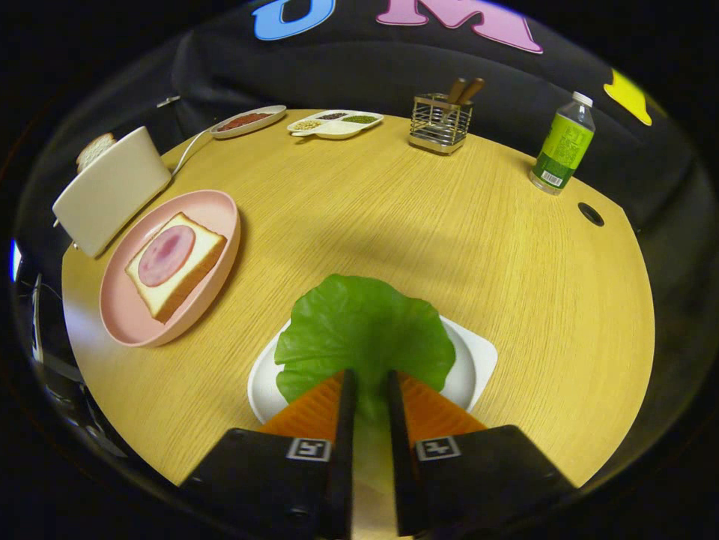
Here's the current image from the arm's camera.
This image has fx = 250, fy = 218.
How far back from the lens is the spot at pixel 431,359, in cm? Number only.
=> 14.0
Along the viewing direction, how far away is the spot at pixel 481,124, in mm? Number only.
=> 413
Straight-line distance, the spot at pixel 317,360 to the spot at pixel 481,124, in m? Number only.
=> 0.602
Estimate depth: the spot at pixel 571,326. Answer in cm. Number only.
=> 15.7
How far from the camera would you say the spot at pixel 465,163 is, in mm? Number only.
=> 315
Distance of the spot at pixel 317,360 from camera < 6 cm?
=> no
